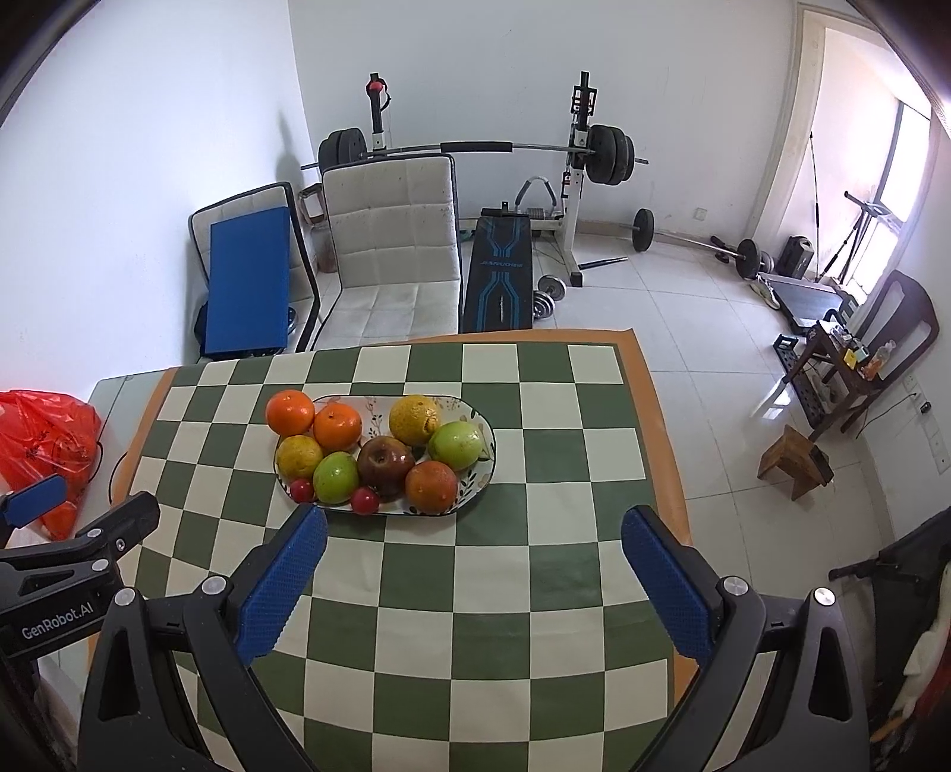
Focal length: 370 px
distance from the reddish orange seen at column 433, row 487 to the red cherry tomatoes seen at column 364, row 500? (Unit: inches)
roughly 3.0 in
